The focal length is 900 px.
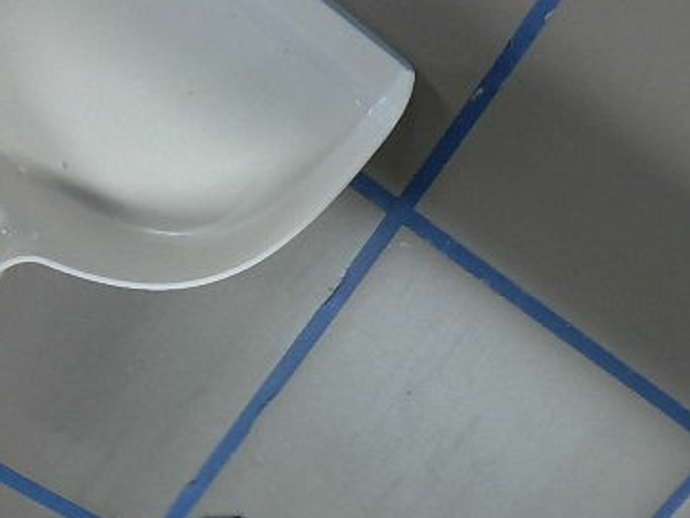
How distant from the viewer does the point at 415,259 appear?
47.0 centimetres

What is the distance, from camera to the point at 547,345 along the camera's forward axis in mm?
482

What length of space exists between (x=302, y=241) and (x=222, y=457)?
5.08 inches

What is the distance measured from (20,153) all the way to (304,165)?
0.137m

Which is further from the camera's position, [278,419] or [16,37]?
[278,419]

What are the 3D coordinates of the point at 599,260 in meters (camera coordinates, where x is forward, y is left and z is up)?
(0.472, -0.137, -0.001)

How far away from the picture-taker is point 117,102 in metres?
0.447

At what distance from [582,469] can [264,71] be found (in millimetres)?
280

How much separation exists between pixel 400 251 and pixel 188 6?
0.157m

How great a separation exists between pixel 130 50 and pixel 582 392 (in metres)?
0.294

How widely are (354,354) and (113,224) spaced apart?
0.139 m

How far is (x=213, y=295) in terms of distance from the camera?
47.3 cm

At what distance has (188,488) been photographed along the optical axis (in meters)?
0.498

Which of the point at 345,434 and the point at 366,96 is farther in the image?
the point at 345,434

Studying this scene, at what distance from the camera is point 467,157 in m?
0.458

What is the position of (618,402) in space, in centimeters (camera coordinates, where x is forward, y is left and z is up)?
(49.1, -15.4, -8.1)

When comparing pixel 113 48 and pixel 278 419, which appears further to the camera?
pixel 278 419

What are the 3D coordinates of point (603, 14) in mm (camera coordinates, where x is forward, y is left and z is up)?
(443, -129, 122)

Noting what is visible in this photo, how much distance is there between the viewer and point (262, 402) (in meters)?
0.487

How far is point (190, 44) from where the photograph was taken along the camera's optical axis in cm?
44.1

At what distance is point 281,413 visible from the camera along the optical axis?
0.489 metres
